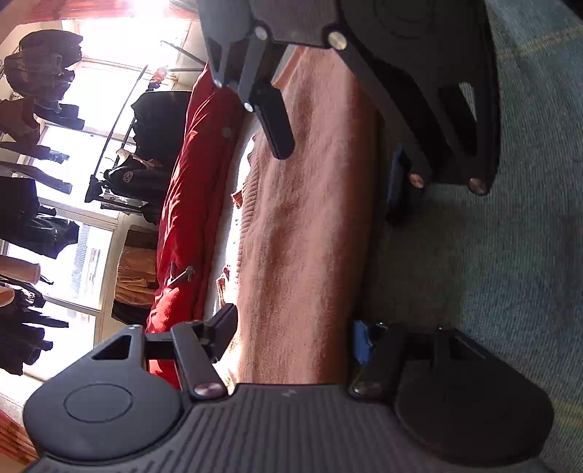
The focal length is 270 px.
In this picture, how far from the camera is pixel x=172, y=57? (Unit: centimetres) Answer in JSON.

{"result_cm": 182.3}

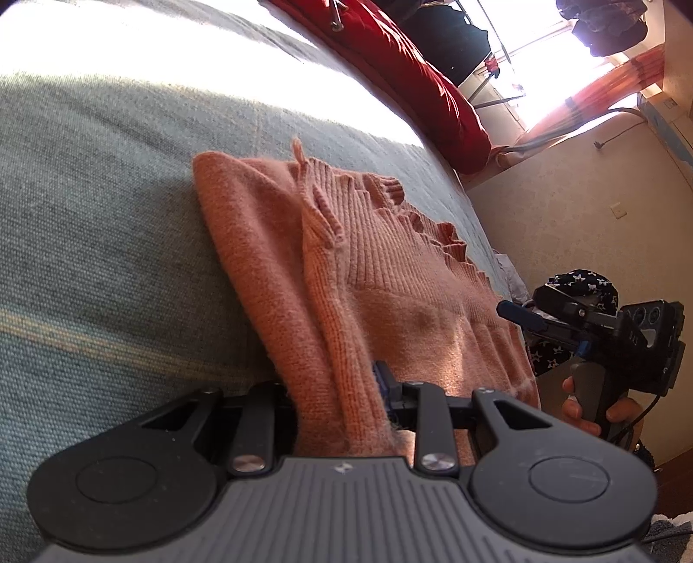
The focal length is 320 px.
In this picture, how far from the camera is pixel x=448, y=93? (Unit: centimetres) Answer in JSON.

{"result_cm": 79.1}

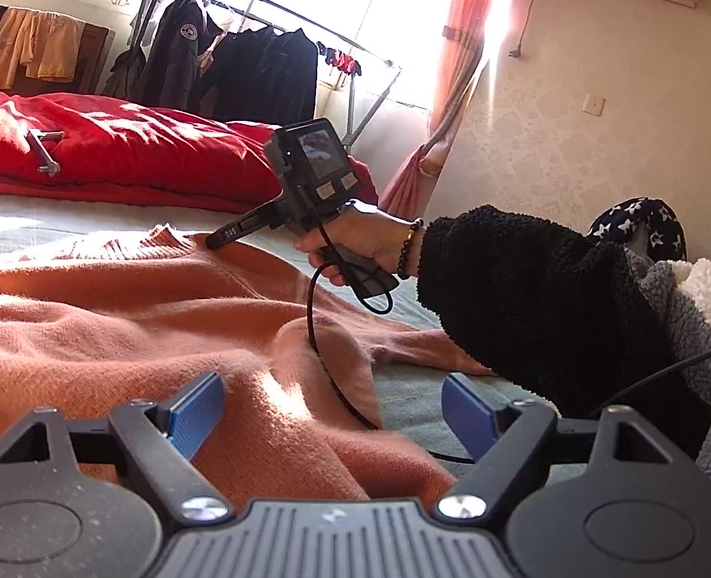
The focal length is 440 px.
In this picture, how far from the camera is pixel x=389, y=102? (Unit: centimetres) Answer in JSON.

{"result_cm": 237.7}

